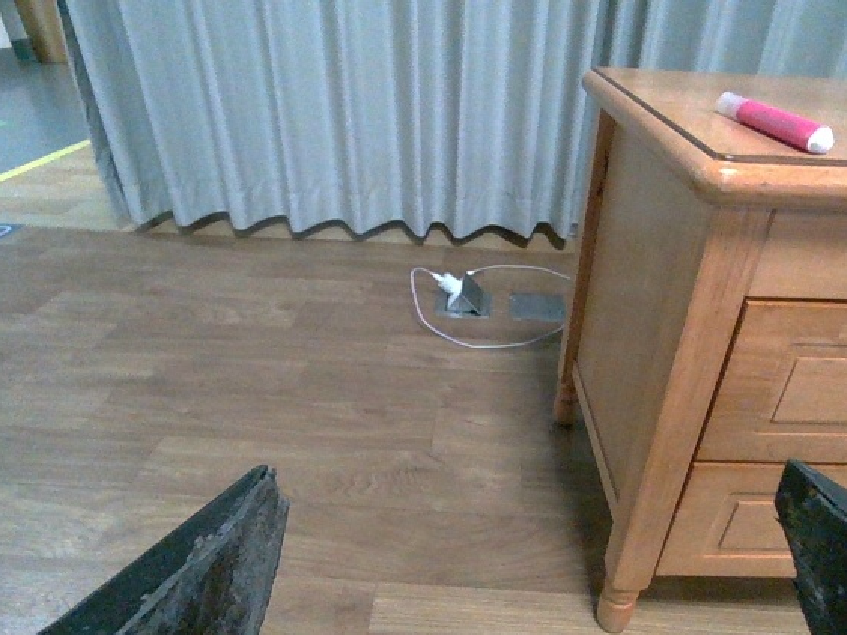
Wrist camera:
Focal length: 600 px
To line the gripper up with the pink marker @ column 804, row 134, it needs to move 0.202 metres to the right.
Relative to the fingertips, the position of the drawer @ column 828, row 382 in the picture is higher.
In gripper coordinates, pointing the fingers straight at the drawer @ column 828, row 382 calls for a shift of 0.267 metres to the right and 0.168 metres down.
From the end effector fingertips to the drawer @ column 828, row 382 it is 0.441 metres.
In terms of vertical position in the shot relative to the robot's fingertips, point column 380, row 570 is further down.
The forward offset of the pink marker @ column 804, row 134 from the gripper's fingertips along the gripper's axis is 0.315 metres.
